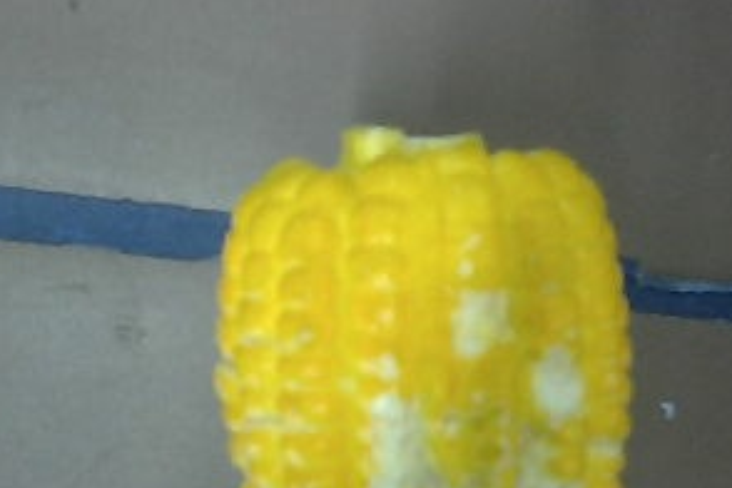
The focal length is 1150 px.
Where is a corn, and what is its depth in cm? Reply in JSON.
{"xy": [422, 377], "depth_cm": 13.2}
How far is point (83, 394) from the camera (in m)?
0.222
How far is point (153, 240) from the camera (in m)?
0.218
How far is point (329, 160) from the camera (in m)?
0.216
